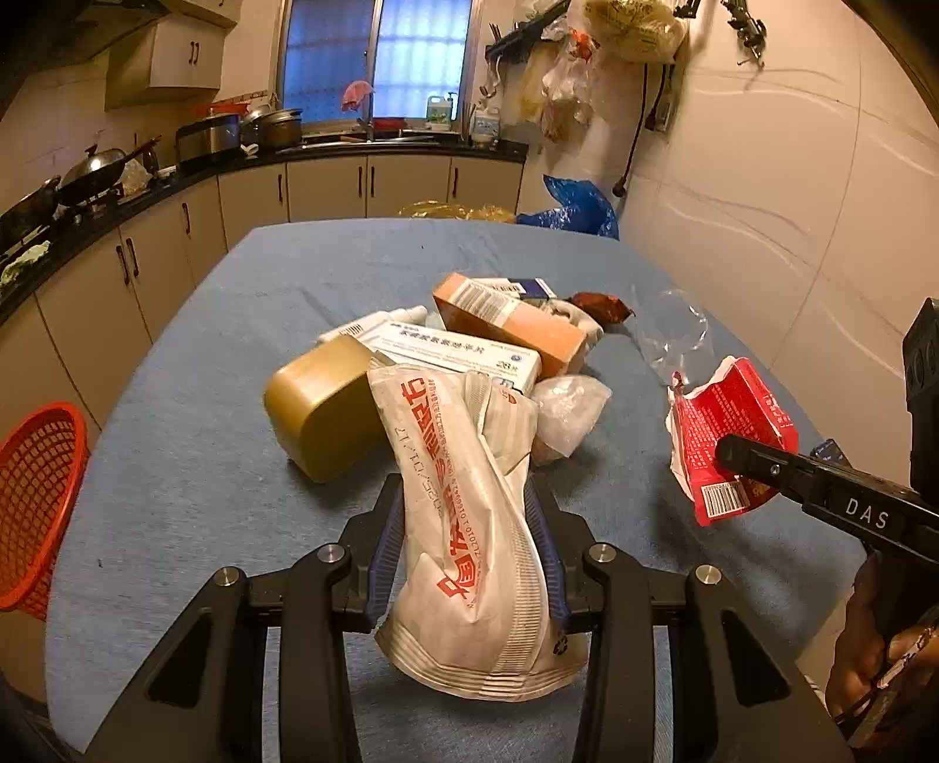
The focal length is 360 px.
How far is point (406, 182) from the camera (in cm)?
138.9
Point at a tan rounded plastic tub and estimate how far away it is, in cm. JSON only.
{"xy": [323, 411], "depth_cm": 14.9}
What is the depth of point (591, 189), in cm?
87.0
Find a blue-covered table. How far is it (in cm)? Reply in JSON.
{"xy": [176, 470], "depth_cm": 16.4}
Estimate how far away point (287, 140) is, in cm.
136.8
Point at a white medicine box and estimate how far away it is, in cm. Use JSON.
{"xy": [458, 355], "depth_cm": 20.2}
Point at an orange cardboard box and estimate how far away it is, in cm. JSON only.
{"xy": [511, 323], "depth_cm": 21.5}
